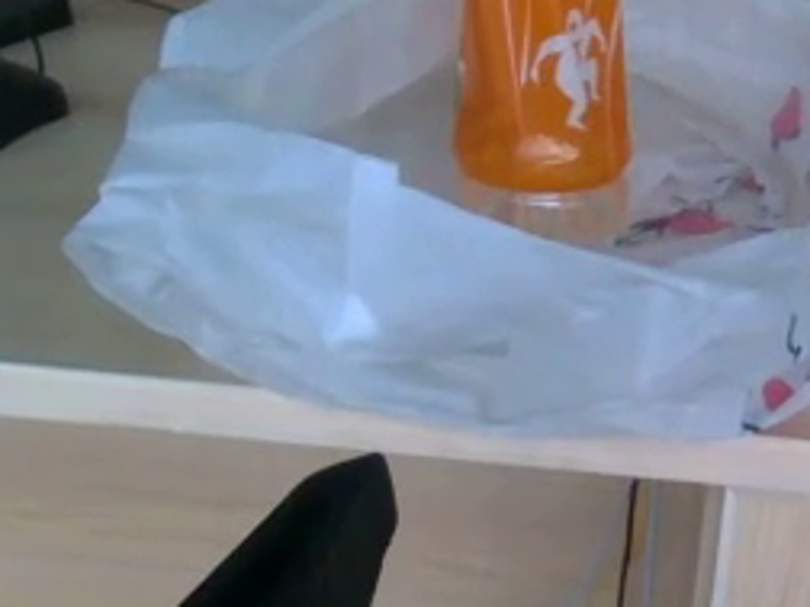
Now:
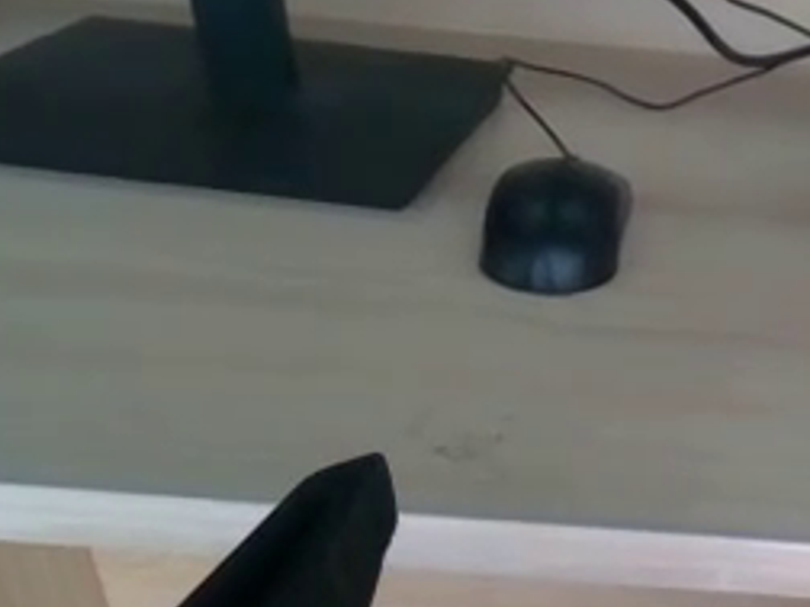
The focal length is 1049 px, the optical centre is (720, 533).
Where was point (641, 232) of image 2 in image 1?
[61, 127]
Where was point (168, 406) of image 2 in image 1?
out of view
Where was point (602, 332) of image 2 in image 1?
out of view
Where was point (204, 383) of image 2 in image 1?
out of view
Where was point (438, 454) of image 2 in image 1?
out of view
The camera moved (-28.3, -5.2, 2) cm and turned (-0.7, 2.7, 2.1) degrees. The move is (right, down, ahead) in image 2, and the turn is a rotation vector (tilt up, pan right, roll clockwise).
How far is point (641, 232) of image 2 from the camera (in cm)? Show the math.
In image 1: (61, 127)
Lens distortion: small
Corrected for the turn = (61, 127) rotated by (0.7, -2.7, -2.1) degrees = (-29, 125)
Parallax in x = -29 - 641 = -670 px
Pixels from centre = -29 - 720 = -749 px
Depth = (focal length × move right - pixels from centre × move ahead) / parallax = (1049 × (-28.3) - (-749) × 2) / (-670) = (-29686.7 - (-1498)) / (-670) = -28188.7 / (-670) = 42.1 cm
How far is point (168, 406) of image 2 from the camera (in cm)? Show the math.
In image 1: out of view, so can't triangulate
Depth ≈ 29.6 cm
